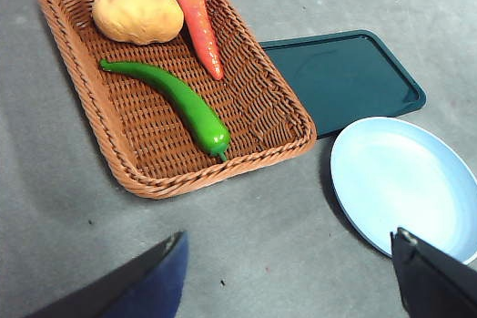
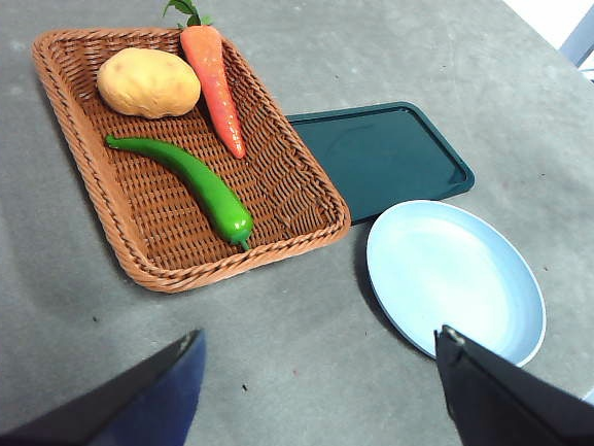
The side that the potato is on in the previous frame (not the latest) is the left.
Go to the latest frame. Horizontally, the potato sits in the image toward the left.
